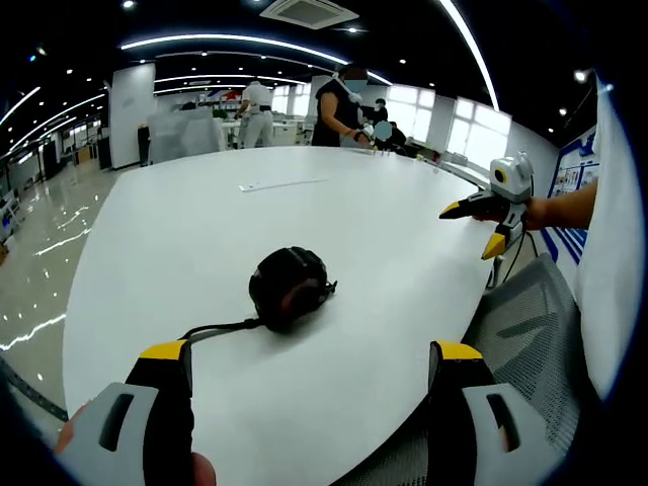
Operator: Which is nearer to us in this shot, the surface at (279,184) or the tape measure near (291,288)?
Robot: tape measure near (291,288)
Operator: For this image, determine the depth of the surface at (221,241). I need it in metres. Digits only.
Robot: 0.354
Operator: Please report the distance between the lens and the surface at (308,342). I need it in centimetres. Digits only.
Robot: 22.6
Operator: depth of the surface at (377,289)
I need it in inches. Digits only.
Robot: 12.3
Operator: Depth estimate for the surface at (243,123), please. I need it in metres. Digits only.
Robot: 2.219
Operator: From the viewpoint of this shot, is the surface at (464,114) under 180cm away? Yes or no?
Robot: No.
